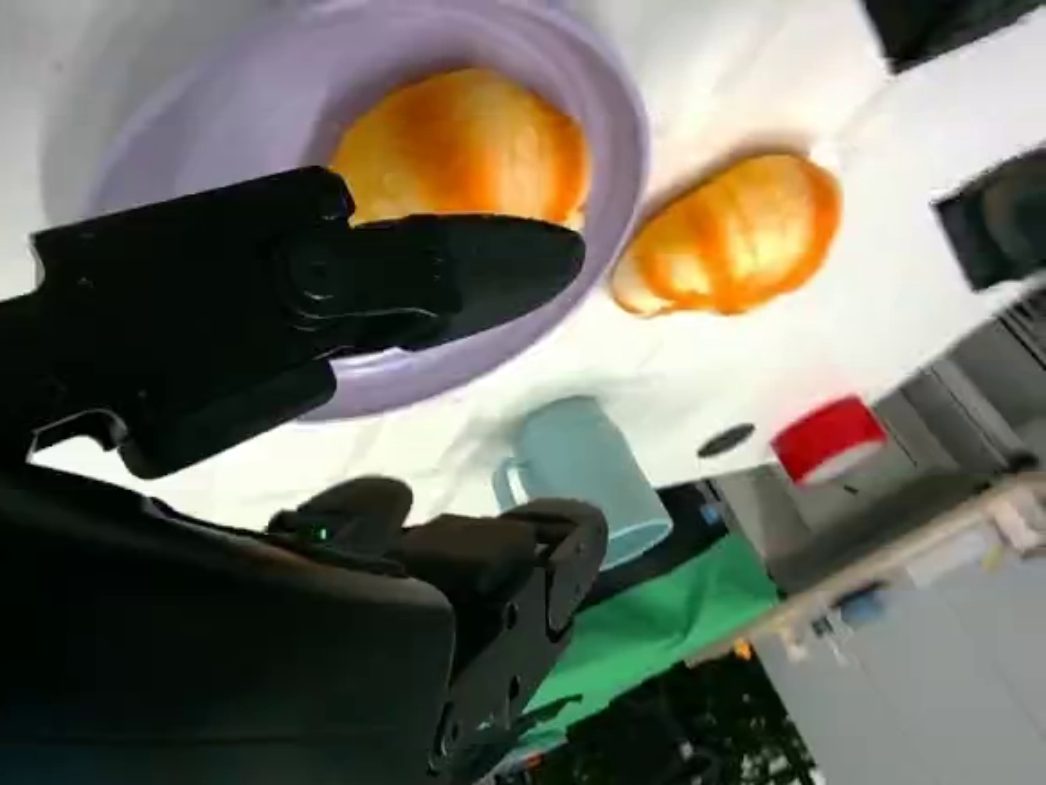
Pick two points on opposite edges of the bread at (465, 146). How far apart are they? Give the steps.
Real size ~ 7.9 cm
Opposite edges: (339, 144), (586, 148)
Apparent size = sqrt((586 - 339)**2 + (148 - 144)**2) = 247 px
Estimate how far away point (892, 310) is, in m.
0.531
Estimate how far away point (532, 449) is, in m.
0.446
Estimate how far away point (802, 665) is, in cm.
251.6
